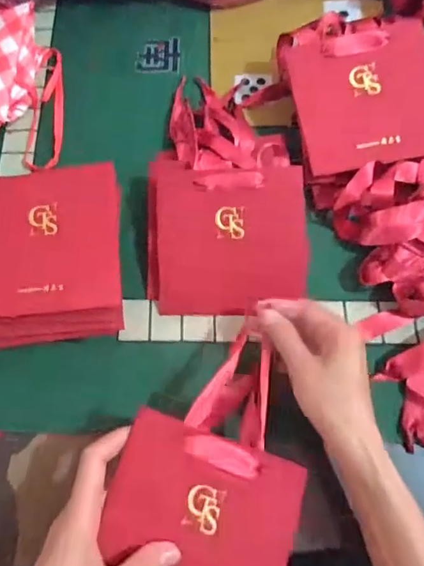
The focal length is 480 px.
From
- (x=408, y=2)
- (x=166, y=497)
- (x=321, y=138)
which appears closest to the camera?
(x=166, y=497)

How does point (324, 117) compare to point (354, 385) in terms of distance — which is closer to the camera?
point (354, 385)

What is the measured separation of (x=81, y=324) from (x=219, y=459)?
0.176 meters

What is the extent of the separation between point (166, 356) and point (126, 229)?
13.2cm

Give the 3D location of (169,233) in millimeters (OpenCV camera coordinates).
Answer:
(-43, -50, 459)

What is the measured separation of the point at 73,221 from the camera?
44.0 cm

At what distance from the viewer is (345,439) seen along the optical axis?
368 mm

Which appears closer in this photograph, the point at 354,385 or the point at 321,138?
the point at 354,385

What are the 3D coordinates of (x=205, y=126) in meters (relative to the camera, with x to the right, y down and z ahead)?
(-0.009, -0.169, 0.500)

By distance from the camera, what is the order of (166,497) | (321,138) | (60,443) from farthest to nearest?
(321,138) > (60,443) > (166,497)

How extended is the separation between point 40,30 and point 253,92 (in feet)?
0.901

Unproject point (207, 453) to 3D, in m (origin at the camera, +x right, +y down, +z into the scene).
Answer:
(-0.006, 0.128, 0.384)

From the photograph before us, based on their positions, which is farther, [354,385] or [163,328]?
[163,328]

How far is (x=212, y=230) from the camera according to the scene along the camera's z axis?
46.1 cm

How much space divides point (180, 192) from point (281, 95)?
190 mm

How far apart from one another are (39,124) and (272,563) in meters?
0.482

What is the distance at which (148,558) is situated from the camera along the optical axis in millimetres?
350

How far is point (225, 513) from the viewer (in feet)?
1.237

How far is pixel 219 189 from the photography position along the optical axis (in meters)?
0.453

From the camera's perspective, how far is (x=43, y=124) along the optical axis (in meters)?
0.529

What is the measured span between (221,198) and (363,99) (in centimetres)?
18.0

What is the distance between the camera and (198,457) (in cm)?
38.2

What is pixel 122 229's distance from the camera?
0.473 meters
